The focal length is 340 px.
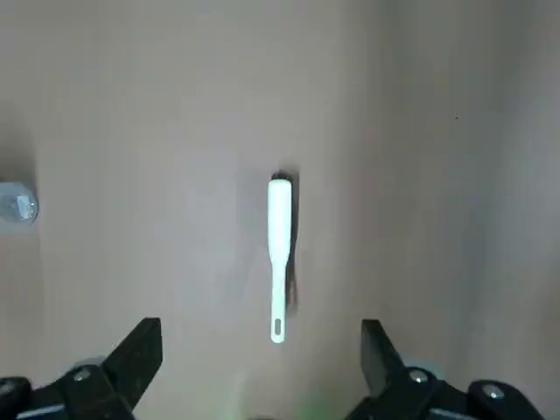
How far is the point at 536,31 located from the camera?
55.3 cm

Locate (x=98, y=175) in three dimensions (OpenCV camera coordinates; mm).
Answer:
(-337, -73, 622)

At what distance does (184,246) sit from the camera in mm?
640

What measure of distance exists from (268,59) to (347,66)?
0.445 ft

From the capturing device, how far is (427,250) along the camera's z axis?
624 millimetres

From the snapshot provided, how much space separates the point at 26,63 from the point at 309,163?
1.729ft

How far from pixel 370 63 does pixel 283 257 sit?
1.185ft

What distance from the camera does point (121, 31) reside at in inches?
22.70

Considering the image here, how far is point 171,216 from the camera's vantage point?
63.0 cm

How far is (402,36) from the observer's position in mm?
562

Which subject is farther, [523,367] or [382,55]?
[523,367]

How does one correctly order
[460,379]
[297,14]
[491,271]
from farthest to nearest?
[460,379] > [491,271] > [297,14]

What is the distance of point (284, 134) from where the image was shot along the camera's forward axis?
597 millimetres

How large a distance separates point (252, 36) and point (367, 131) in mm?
253

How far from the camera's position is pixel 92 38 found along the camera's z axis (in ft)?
1.90

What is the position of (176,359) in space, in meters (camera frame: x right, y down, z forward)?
(-0.212, 0.292, 0.682)

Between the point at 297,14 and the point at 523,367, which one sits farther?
the point at 523,367

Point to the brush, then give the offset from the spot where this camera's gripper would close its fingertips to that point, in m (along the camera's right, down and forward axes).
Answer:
(278, 254), offset (0.003, 0.016, 0.423)
